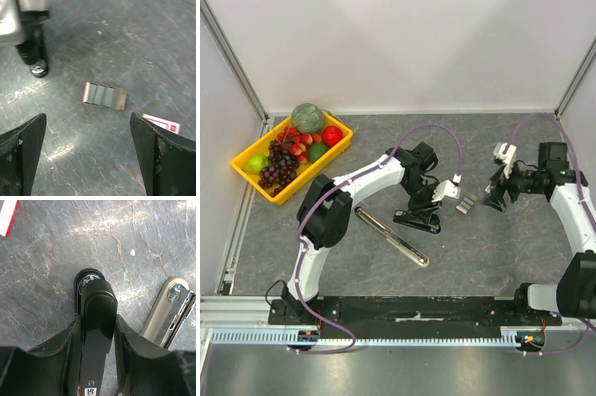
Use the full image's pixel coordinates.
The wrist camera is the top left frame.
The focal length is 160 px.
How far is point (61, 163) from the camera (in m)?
0.29
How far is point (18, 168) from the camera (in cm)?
9.3
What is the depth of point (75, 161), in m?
0.29
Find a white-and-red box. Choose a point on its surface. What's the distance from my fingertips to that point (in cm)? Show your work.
Where the fingertips would meet: at (87, 117), depth ≈ 14.9 cm
White-and-red box: at (162, 122), depth ≈ 28.8 cm
Ahead = object depth − fingertip depth = 28.8 − 14.9 = 13.9 cm
Right of the fingertips ≈ 13.3 cm
Down from the fingertips ≈ 2.6 cm
Distance = √(ahead² + right² + down²) = √(13.9² + 13.3² + 2.6²) = 19.4 cm
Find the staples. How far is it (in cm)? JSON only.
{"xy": [104, 96], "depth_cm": 29.7}
